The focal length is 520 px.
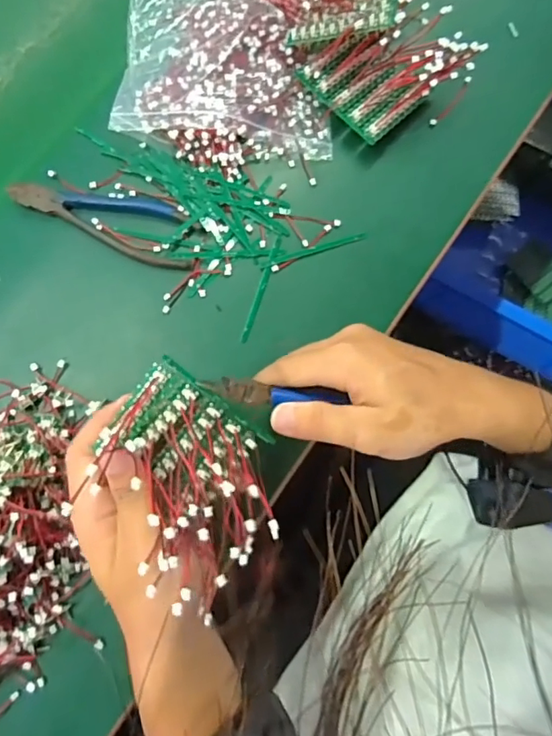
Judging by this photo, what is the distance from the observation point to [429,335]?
2.918ft

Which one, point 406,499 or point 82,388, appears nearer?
point 82,388

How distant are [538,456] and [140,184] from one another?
0.34 meters

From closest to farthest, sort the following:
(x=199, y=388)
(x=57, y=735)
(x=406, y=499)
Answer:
(x=199, y=388)
(x=57, y=735)
(x=406, y=499)

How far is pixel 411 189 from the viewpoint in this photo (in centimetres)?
41.5

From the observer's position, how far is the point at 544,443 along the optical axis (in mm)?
309

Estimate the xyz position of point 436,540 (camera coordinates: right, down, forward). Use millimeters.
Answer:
(143, 152, 484)

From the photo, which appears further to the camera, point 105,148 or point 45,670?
point 105,148

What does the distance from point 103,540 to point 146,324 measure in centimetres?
16.3

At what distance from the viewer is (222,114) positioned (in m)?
0.38

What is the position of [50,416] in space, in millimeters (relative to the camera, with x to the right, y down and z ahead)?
(-156, 31, 357)

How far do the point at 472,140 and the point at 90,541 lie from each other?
0.40 m

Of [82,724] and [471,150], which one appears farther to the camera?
[471,150]

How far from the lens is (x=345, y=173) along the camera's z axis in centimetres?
41.2

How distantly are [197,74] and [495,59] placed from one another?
0.831 feet

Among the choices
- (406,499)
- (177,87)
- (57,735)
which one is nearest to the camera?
(57,735)

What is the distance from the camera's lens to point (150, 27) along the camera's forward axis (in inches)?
16.53

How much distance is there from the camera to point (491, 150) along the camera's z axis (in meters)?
0.41

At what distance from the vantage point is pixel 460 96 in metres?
0.42

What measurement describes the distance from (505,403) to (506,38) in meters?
0.34

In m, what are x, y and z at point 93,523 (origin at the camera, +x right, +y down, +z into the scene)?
(-0.097, 0.080, 0.281)

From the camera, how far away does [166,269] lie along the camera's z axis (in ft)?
1.27

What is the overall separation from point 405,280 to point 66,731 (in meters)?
0.39
